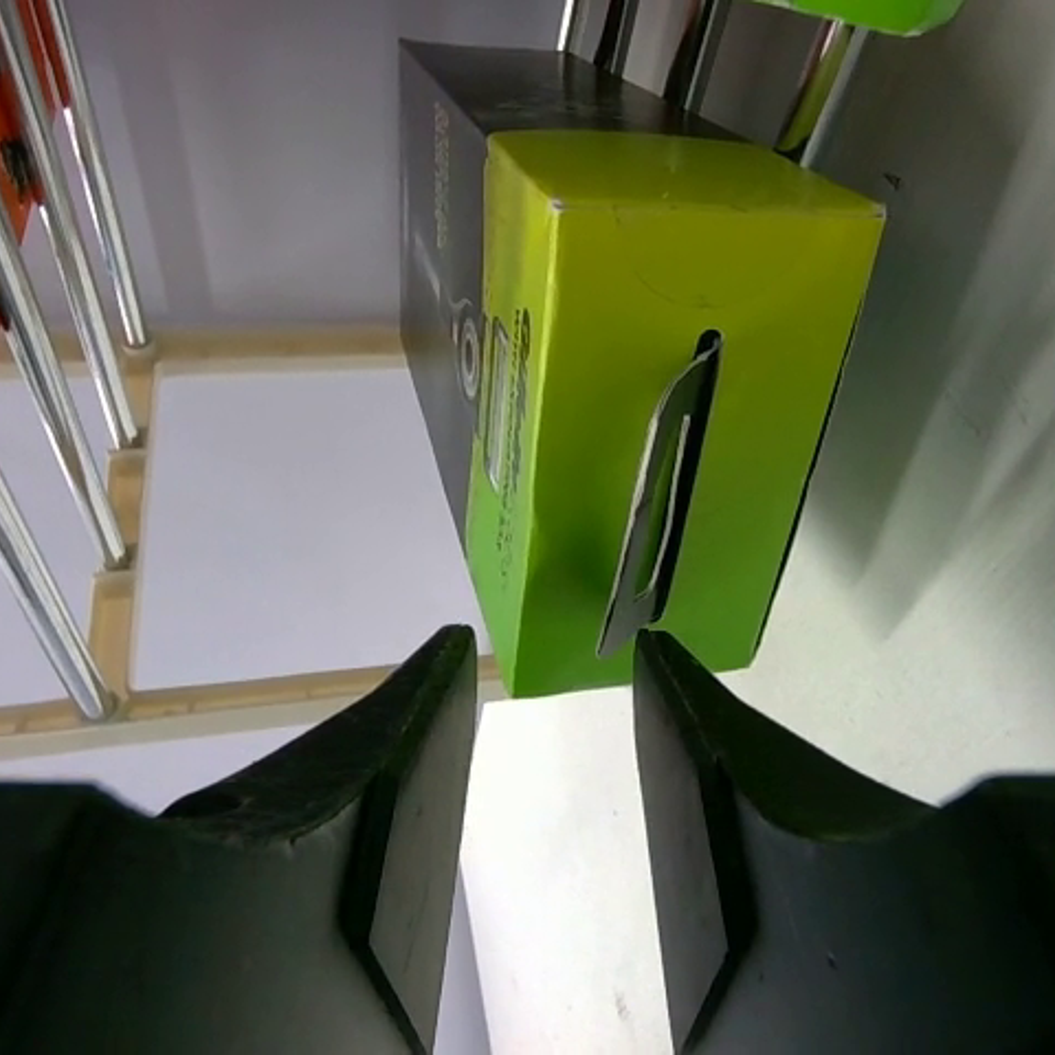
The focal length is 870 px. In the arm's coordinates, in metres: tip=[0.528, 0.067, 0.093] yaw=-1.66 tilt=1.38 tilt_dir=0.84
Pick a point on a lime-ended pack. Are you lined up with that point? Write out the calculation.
Lime-ended pack: at (636, 286)
Where the gripper would land if it went straight down: (719, 618)
Offset right in the picture ≈ 0.016 m, after correcting for the viewing angle (in raw pixels, the point is left of the landing spot)
Offset up in the picture ≈ 0.058 m
Picture right, in the arm's axes = (cos(yaw), sin(yaw)) = (cos(-1.66), sin(-1.66)) = (-0.089, -0.996)
Picture up, in the arm's axes = (-sin(yaw), cos(yaw)) = (0.996, -0.089)
Move = offset right × picture right + offset up × picture up = 0.016 × (-0.089, -0.996) + 0.058 × (0.996, -0.089) = (0.056, -0.021) m
Target = tip + move = (0.528, 0.067) + (0.056, -0.021) = (0.584, 0.046) m
Length of the move = √(0.056² + (-0.021)²) = 0.060 m
Lined up (within 0.02 m)? 0.060 ≥ 0.02, so no
